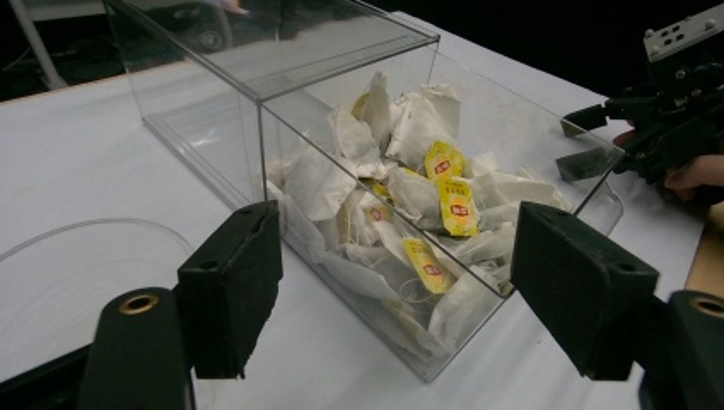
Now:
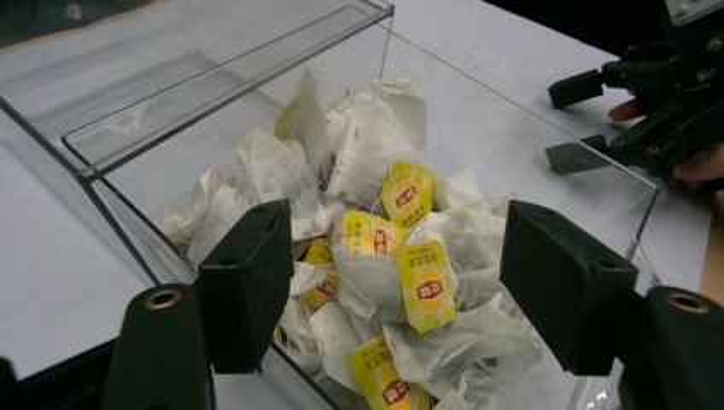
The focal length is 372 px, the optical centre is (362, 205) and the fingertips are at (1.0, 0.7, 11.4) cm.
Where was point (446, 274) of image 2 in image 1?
[471, 206]
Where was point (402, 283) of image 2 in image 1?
[440, 200]
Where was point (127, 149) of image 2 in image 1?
[280, 89]
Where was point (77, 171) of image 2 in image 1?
[251, 97]
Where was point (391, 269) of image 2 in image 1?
[433, 189]
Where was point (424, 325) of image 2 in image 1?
[454, 230]
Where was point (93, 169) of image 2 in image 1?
[262, 96]
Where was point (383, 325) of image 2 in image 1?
[424, 231]
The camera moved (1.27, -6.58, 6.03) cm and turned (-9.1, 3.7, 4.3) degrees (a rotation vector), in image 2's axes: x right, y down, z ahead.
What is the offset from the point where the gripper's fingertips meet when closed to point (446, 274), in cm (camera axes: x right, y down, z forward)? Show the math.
In image 1: (471, 206)
Lens distortion: small
Corrected for the turn = (471, 206) rotated by (9.1, -3.7, -4.3) degrees = (444, 140)
Disparity in y = 140 - 274 = -134 px
Pixels from centre = 140 - 205 = -65 px
Depth = (focal length · move down - pixels from centre · move ahead) / disparity = (372 · (-6.58) - (-65) · 6.03) / (-134) = (-2447.76 - (-391.95)) / (-134) = -2055.81 / (-134) = 15.3 cm
Right of the camera = (x - centre x) · depth / focal length = (446 - 362) · 15.3 / 372 = 3.5 cm
Down from the camera = (y - centre y) · depth / focal length = (274 - 205) · 15.3 / 372 = 2.8 cm
Offset = (right, down, depth) - fingertips = (3.5, 2.8, 15.3) - (1.0, 0.7, 11.4) = (2.5, 2.1, 3.9) cm
Would the fingertips close on that exact spot? no
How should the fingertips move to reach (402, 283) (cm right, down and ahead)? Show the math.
In image 1: (440, 200)
Lens distortion: small
Corrected for the turn = (440, 200) rotated by (9.1, -3.7, -4.3) degrees = (413, 136)
Disparity in y = 136 - 283 = -147 px
Pixels from centre = 136 - 205 = -69 px
Depth = (focal length · move down - pixels from centre · move ahead) / disparity = (372 · (-6.58) - (-69) · 6.03) / (-147) = (-2447.76 - (-416.07)) / (-147) = -2031.69 / (-147) = 13.8 cm
Right of the camera = (x - centre x) · depth / focal length = (402 - 362) · 13.8 / 372 = 1.5 cm
Down from the camera = (y - centre y) · depth / focal length = (283 - 205) · 13.8 / 372 = 2.9 cm
Offset = (right, down, depth) - fingertips = (1.5, 2.9, 13.8) - (1.0, 0.7, 11.4) = (0.5, 2.2, 2.4) cm
Would the fingertips close on that exact spot? no
